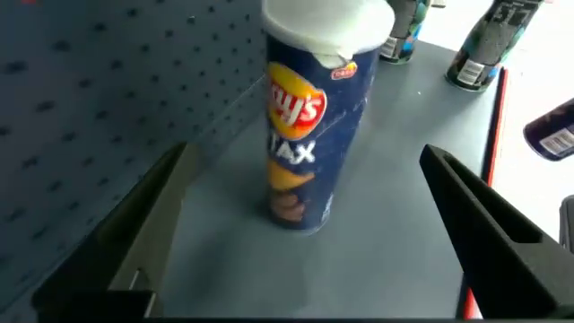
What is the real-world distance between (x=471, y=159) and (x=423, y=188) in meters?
0.09

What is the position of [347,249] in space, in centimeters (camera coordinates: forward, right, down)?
(28.8, 5.9, 8.0)

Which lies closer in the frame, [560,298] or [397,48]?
[560,298]

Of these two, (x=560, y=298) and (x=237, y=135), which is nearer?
(x=560, y=298)

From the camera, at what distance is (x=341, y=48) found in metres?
0.14

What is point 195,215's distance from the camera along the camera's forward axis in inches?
12.25

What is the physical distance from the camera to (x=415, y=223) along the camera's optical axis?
30.6cm

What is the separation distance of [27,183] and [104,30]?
0.11 m

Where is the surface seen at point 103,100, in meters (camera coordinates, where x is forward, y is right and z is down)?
(0.209, -0.132, -0.049)

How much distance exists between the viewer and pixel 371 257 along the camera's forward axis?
0.28 m

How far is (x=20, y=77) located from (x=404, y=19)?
45.6 cm

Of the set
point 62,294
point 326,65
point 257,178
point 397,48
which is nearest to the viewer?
point 62,294

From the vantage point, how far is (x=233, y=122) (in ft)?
1.21

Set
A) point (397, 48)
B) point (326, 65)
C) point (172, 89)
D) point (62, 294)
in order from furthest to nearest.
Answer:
point (397, 48)
point (172, 89)
point (326, 65)
point (62, 294)

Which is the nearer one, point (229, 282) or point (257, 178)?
point (229, 282)

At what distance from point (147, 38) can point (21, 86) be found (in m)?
0.09

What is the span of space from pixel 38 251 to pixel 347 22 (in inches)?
10.06

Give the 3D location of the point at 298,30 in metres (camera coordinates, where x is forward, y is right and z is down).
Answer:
(0.143, 0.005, -0.067)

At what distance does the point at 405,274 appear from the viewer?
0.894 feet

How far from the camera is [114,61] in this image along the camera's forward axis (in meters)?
0.20

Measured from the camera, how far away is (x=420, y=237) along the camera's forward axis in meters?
0.30

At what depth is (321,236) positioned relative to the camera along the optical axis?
0.30 metres

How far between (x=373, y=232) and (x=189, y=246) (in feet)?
0.61
